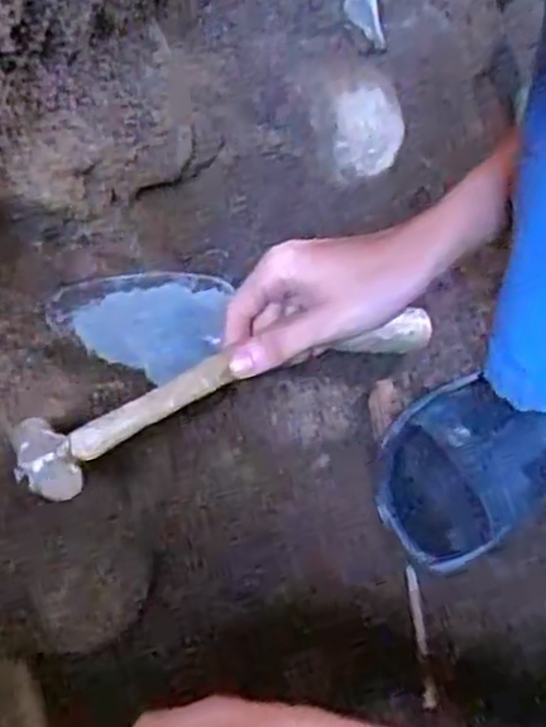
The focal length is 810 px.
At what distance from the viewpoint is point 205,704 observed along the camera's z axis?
15.05 inches

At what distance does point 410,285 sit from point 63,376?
24.7 centimetres

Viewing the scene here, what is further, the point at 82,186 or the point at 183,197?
the point at 183,197

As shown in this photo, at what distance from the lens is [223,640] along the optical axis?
1.812 ft

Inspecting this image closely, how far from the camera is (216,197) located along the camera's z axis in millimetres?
618

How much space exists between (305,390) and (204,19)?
0.296m

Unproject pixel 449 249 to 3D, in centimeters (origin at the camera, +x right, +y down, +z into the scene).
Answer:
(10.2, -6.6, 46.8)

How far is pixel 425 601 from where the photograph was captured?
22.51 inches

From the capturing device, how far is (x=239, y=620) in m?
0.561

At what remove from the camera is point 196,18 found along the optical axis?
607mm

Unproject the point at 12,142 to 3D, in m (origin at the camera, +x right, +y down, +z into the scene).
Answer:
(-0.159, -0.135, 0.487)

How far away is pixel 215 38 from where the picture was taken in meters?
0.620

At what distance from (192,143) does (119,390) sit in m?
0.186

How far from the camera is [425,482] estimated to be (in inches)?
22.01

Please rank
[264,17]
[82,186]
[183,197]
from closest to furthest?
1. [82,186]
2. [183,197]
3. [264,17]

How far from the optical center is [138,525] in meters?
0.556

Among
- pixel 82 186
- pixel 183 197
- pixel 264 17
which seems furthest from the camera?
pixel 264 17

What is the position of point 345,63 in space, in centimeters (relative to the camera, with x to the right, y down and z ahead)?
(5.8, -24.0, 63.4)

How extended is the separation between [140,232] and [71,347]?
96 millimetres

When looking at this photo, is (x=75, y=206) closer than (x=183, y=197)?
Yes

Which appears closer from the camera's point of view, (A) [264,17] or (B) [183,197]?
(B) [183,197]

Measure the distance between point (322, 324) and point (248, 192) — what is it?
20.1 cm

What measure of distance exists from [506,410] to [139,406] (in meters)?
0.260
